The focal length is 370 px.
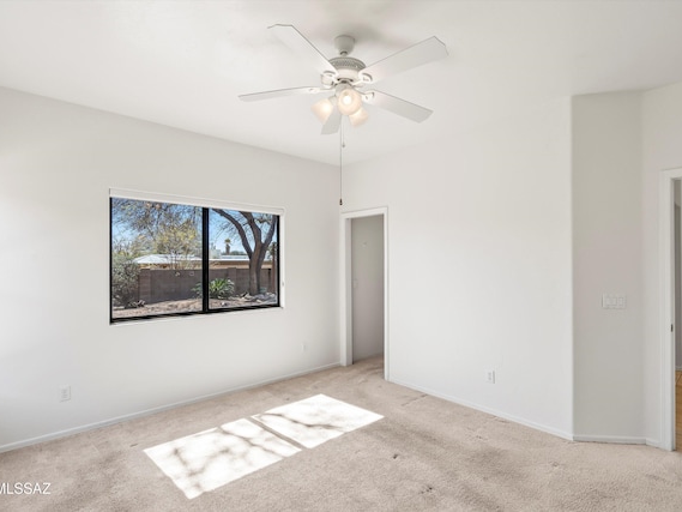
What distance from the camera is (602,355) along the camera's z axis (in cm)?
298

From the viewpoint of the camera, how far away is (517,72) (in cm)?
261

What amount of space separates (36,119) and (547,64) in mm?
3802

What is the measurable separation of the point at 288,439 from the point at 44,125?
3185mm

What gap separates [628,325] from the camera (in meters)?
2.93

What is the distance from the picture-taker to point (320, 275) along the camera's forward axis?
4.86 m

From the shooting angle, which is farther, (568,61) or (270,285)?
(270,285)

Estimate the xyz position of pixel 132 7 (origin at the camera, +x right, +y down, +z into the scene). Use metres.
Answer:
(-1.08, -1.28, 1.88)

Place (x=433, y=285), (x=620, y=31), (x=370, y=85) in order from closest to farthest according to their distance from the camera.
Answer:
(x=620, y=31)
(x=370, y=85)
(x=433, y=285)

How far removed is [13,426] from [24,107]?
245 centimetres

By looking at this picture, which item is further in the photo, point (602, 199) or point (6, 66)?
point (602, 199)

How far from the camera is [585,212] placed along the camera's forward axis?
3006 mm

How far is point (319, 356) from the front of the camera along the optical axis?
4837 millimetres

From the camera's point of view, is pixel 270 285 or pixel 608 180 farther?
pixel 270 285

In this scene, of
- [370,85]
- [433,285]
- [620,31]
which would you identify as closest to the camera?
[620,31]

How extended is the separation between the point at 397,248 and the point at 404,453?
7.42ft

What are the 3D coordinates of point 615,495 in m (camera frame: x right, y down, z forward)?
(1.65, 1.45, 2.29)

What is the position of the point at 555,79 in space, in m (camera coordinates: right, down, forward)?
(1.55, -1.27, 2.72)

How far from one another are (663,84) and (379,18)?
2313 mm

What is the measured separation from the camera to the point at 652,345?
2.87 m

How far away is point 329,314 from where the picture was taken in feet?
16.3

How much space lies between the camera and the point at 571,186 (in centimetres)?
303

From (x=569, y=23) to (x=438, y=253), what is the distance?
90.2 inches
